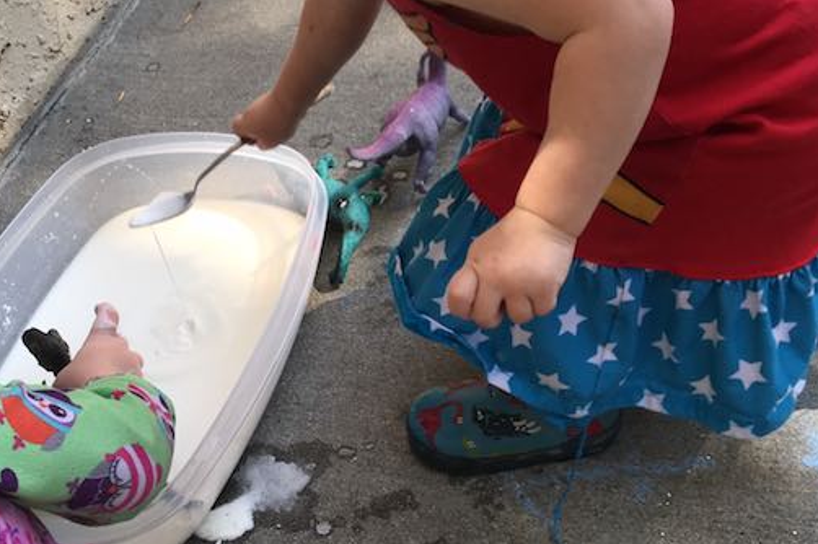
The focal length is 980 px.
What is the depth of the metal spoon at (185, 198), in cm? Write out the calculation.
Edges: (129, 225), (248, 143)
Physical size across the line of sight ≈ 19.3 cm
Size in pixels = √((248 − 129)² + (225 − 143)²) = 145 px
Depth = focal length × physical size ÷ size in pixels = 980 × 19.3 ÷ 145 = 130.4 cm
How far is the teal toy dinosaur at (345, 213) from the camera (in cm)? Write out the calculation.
Edges: (323, 155), (339, 287)
Physical size across the line of sight ≈ 17.5 cm
Size in pixels = √((339 − 323)² + (287 − 155)²) = 133 px
Depth = focal length × physical size ÷ size in pixels = 980 × 17.5 ÷ 133 = 128.9 cm
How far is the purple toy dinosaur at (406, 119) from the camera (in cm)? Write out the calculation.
Edges: (441, 58), (358, 167)
Physical size across the line of sight ≈ 18.5 cm
Size in pixels = √((441 − 358)² + (167 − 58)²) = 137 px
Depth = focal length × physical size ÷ size in pixels = 980 × 18.5 ÷ 137 = 132.3 cm
